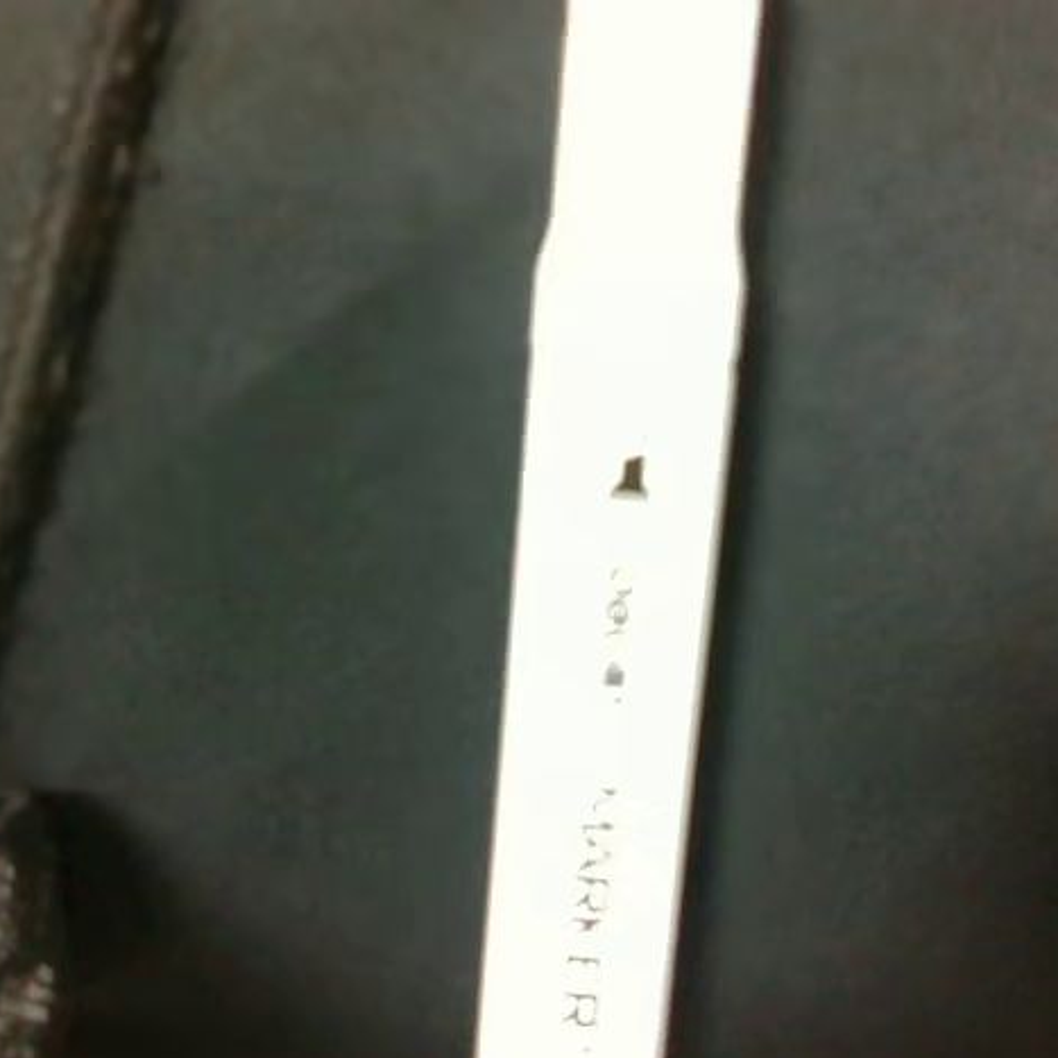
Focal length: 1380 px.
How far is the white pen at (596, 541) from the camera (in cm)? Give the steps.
Real size ≈ 1.6 cm
Endpoints: (517, 535), (718, 551)
Size in pixels = √((718 - 517)² + (551 - 535)²) = 202 px
Distance = focal length × real size / size in pixels = 1380 × 1.6 / 202 = 10.9 cm
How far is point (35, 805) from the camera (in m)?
0.113
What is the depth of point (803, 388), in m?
0.120
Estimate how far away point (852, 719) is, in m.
0.125
